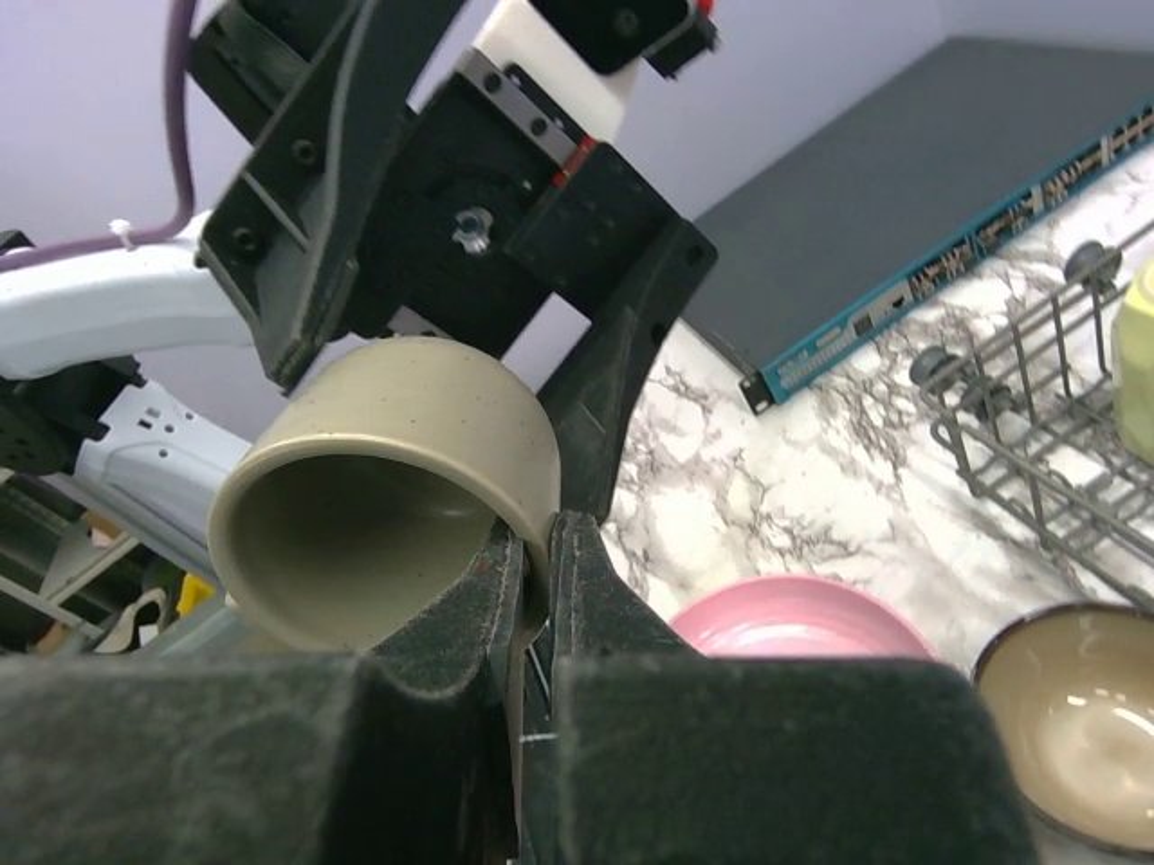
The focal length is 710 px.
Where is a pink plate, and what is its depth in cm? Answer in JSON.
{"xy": [767, 617], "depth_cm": 42.5}
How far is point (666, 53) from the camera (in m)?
0.231
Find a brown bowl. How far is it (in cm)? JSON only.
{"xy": [1064, 676], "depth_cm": 35.5}
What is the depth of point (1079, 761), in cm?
34.3
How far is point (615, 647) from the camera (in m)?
0.080
